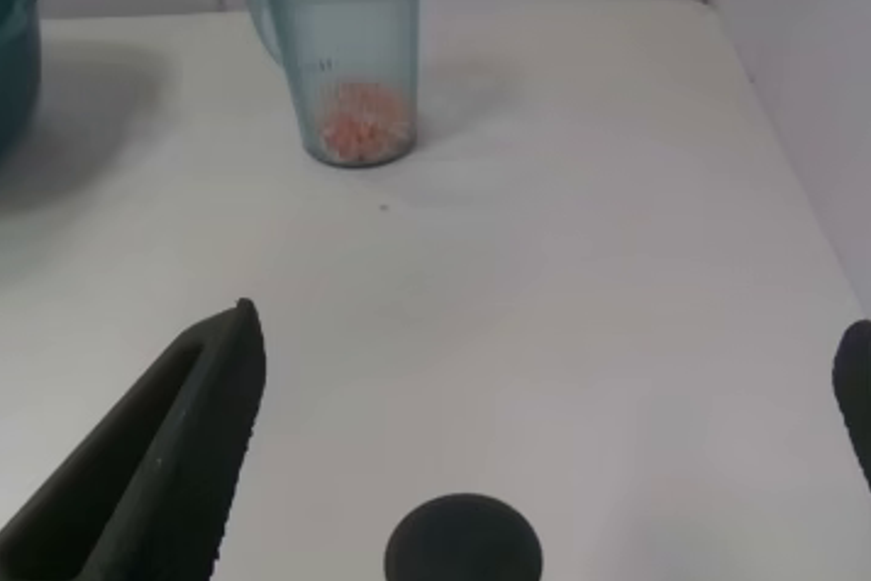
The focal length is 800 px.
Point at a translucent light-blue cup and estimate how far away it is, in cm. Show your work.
Position in the image: (345, 96)
Edge pixels: (269, 50), (415, 50)
Size in pixels = 415 - 269 = 146 px
Actual size ≈ 8.2 cm
Distance = focal length × actual size / size in pixels = 800 × 8.2 / 146 = 44.9 cm
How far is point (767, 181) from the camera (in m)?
0.470
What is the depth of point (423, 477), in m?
0.321
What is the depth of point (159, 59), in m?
0.571
